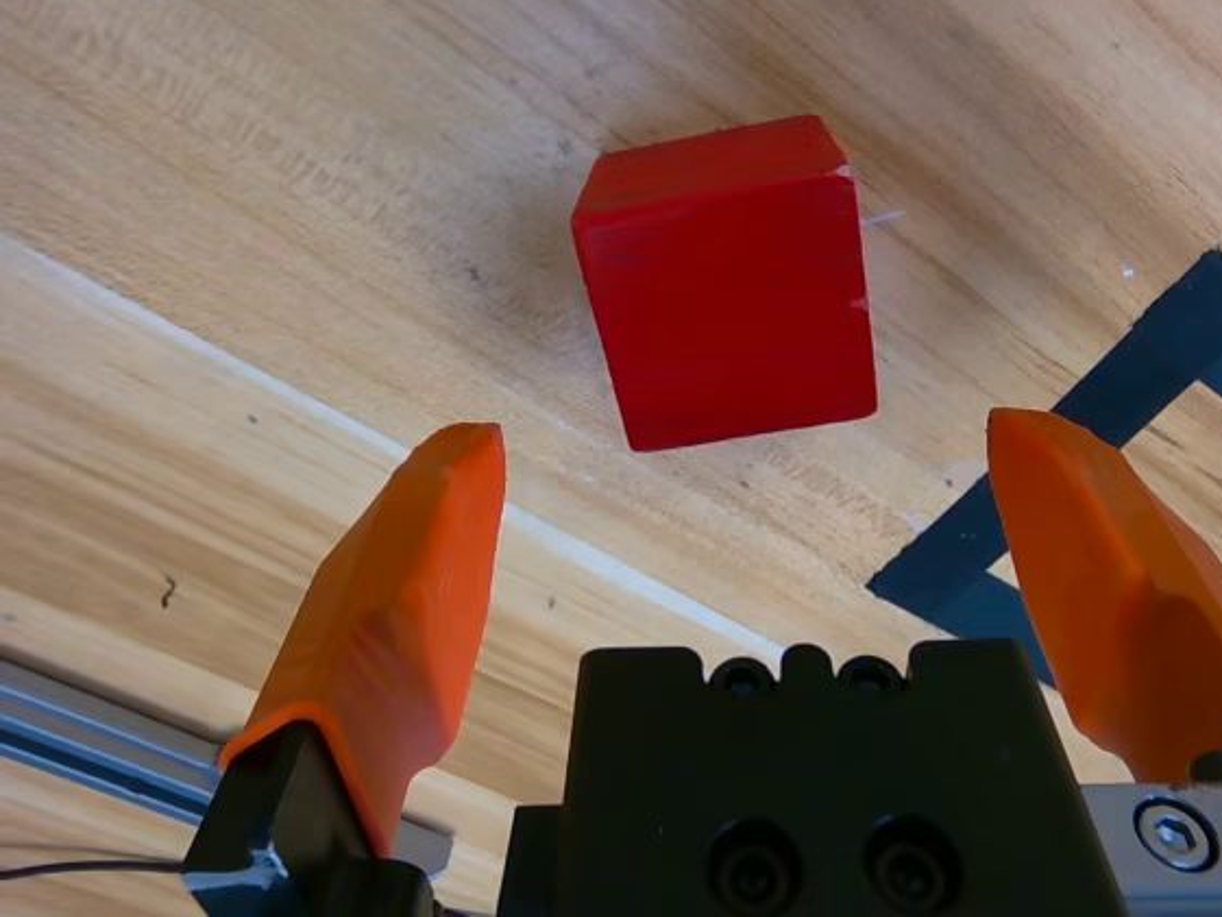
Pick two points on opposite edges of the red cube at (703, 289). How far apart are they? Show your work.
Physical size ≈ 3.9 cm
Opposite edges: (594, 310), (862, 261)
Apparent size = √((862 - 594)² + (310 - 261)²) = 272 px
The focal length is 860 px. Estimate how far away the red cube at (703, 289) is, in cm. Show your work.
Distance from the camera = focal length × physical size / apparent size = 860 × 3.9 / 272 = 12.3 cm
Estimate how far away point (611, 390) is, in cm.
17.8
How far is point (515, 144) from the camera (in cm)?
15.4
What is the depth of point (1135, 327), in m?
0.171
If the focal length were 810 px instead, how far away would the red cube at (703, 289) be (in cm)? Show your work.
Distance from the camera = focal length × physical size / apparent size = 810 × 3.9 / 272 = 11.6 cm
